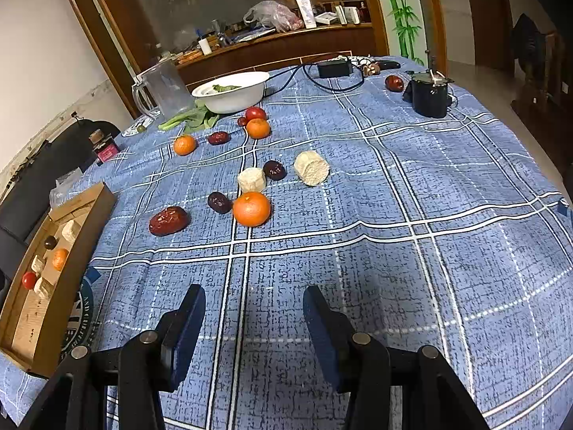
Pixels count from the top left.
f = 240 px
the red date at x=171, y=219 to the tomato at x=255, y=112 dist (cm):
21.9
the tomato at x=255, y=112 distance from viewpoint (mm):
346
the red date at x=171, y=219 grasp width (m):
0.027
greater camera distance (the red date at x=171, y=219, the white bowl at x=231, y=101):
white bowl
